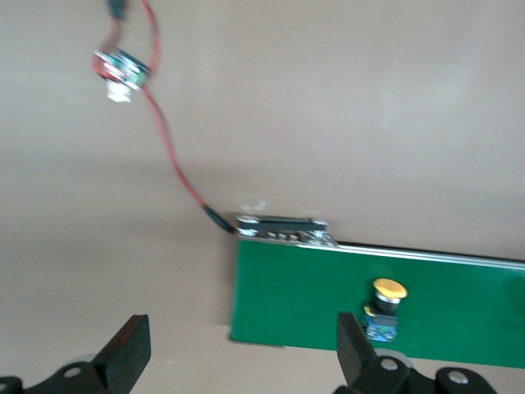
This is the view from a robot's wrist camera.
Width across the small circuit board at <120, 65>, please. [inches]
1.4 in
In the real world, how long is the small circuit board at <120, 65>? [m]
0.077 m
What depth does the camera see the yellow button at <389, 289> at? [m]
0.417 m
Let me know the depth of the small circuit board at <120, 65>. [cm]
42.7 cm
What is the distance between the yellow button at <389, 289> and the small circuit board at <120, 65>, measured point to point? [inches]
18.4 in
